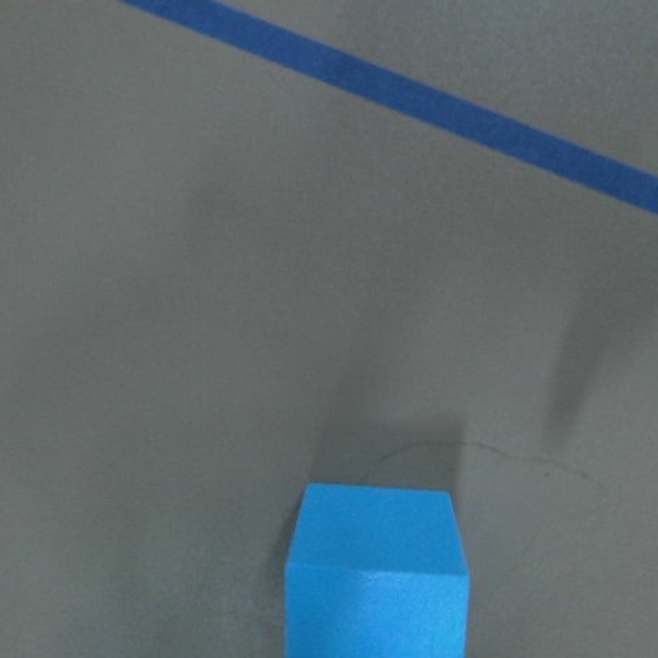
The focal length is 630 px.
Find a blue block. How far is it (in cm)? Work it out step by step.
Pixel: (376, 568)
Opposite edges: (287, 570), (466, 570)
Apparent size = 466 - 287 = 179 px
Actual size ≈ 4.6 cm
Distance = focal length × actual size / apparent size = 630 × 4.6 / 179 = 16.2 cm
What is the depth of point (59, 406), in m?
0.210
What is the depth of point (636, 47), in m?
0.179
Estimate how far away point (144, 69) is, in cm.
18.8
